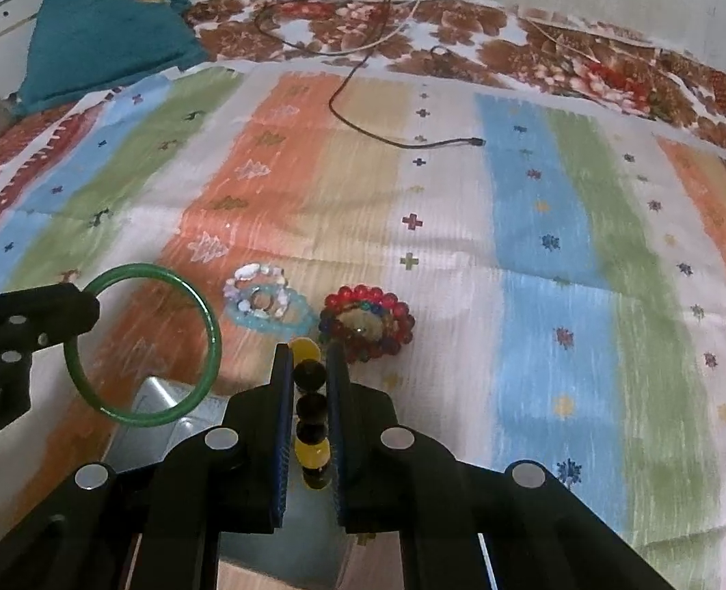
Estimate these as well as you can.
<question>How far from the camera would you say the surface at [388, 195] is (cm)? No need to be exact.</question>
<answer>roughly 43 cm</answer>
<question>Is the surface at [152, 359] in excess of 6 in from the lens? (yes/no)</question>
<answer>yes</answer>
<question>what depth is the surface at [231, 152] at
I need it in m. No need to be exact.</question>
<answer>roughly 0.48 m</answer>
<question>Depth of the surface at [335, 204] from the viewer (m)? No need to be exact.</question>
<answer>roughly 0.42 m</answer>
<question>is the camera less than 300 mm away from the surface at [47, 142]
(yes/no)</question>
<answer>no</answer>
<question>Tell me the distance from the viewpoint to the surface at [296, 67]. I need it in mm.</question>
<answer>roughly 642 mm</answer>
